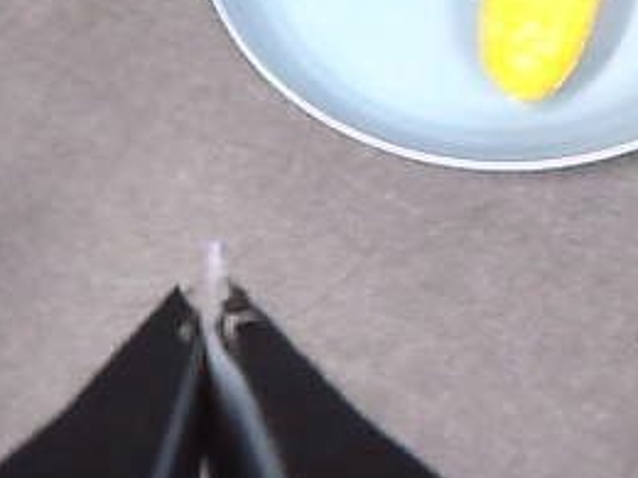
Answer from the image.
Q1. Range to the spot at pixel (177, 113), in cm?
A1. Maybe 36.7 centimetres.

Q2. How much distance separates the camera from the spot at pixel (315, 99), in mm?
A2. About 345 millimetres from the camera.

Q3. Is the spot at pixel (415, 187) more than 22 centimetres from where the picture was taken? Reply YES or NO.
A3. YES

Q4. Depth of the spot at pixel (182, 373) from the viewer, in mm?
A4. Depth: 106 millimetres.

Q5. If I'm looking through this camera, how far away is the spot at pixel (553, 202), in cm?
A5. About 34.3 centimetres from the camera.

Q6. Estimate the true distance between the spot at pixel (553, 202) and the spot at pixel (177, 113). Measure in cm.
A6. I'd say 12.3 centimetres.

